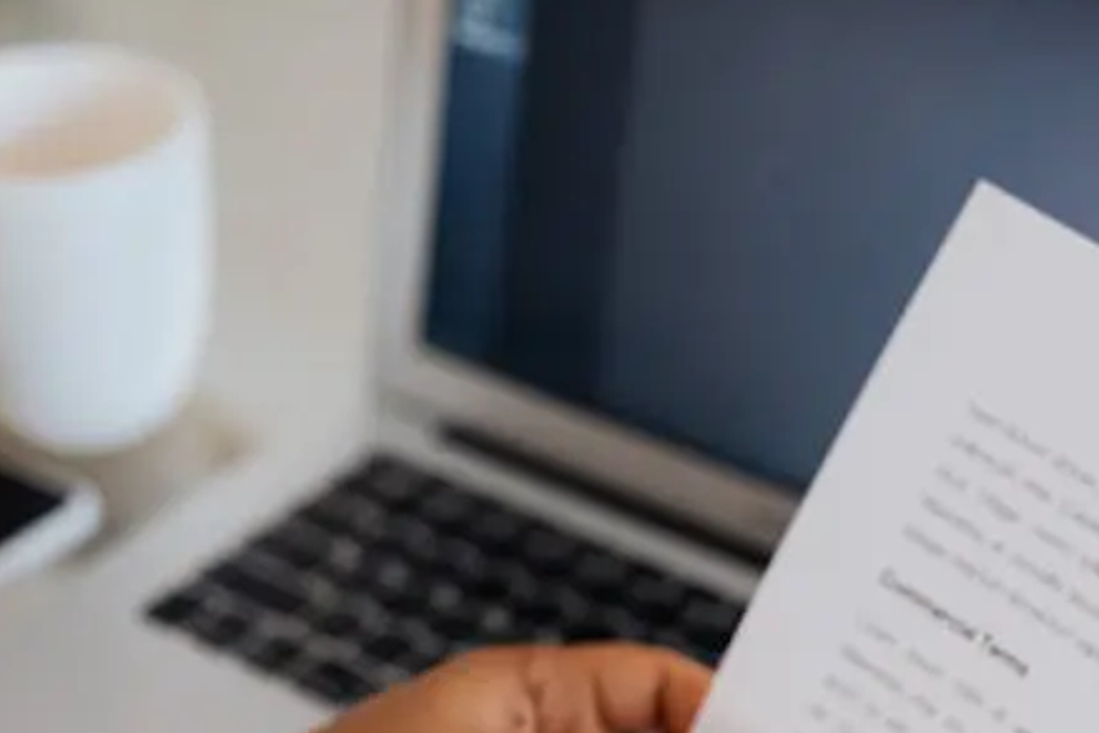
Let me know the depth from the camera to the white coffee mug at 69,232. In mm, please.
912

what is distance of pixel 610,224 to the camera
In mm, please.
890

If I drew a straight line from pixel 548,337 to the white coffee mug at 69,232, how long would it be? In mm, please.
122

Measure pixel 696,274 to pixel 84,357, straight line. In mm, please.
171

